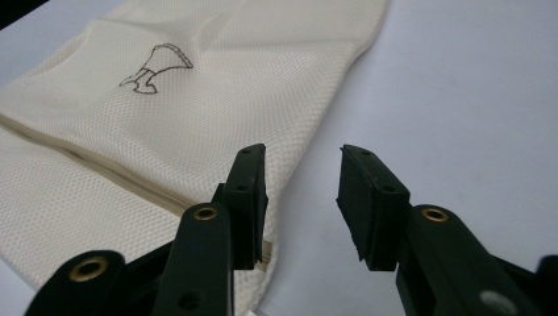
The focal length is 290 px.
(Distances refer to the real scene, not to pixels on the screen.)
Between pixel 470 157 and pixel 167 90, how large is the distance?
26.3cm

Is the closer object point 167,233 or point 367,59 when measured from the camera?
point 167,233

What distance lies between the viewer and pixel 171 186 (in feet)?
0.675

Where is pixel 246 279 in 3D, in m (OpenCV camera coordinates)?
(-0.018, 0.070, 0.163)

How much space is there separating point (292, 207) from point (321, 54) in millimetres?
146

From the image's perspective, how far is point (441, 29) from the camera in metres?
0.285

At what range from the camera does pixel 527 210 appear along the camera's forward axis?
0.571 feet

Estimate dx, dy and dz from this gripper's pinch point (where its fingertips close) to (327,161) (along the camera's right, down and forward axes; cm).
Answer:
(2.8, -0.4, 10.3)

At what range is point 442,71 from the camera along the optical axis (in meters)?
0.251

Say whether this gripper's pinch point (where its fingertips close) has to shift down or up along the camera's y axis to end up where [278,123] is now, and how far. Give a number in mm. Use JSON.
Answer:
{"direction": "up", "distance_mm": 33}

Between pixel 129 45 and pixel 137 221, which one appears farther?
pixel 129 45

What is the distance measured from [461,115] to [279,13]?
234 mm

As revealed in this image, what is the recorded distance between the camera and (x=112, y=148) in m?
0.231

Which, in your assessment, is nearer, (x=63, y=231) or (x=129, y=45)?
(x=63, y=231)

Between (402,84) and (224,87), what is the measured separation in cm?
16.1

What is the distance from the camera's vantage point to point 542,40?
255mm

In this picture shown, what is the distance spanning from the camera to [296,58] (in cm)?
26.8

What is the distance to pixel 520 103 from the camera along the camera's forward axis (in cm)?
22.0

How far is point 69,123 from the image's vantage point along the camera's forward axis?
252mm

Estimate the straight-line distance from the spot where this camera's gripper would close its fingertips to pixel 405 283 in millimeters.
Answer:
54

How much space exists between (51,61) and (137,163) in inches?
10.27

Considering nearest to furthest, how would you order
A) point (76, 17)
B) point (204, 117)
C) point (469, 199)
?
point (469, 199) → point (204, 117) → point (76, 17)

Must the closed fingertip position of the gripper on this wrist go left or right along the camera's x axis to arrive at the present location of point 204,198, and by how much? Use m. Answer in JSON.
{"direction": "left", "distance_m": 0.059}

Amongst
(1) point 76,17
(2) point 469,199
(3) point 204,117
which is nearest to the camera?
(2) point 469,199

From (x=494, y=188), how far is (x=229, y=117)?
0.201 m

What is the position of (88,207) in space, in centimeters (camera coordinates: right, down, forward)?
(-14.2, 3.7, 21.3)

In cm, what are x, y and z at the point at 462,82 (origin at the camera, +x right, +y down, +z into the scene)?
(15.6, -6.4, 24.1)
